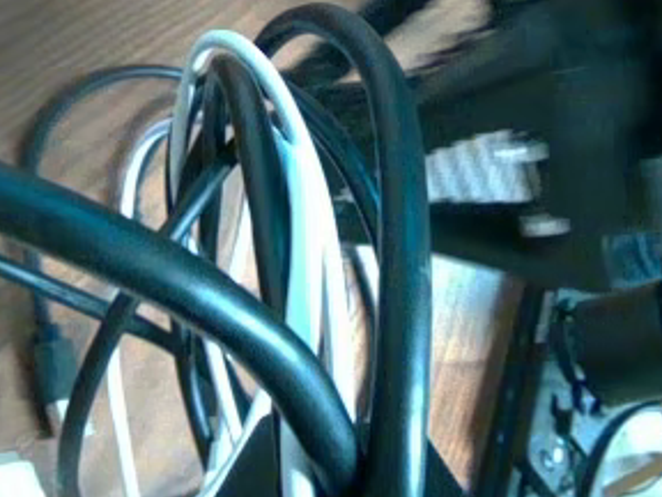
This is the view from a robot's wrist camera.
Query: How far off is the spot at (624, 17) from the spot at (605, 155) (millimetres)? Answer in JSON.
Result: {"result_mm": 25}
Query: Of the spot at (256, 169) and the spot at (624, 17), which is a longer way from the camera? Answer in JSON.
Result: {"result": "spot at (624, 17)"}
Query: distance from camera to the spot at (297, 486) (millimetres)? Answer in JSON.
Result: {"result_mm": 71}
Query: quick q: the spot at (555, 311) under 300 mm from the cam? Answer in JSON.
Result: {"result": false}
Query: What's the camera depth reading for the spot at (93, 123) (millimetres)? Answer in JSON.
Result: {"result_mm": 266}
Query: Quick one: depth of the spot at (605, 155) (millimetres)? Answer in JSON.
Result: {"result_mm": 136}
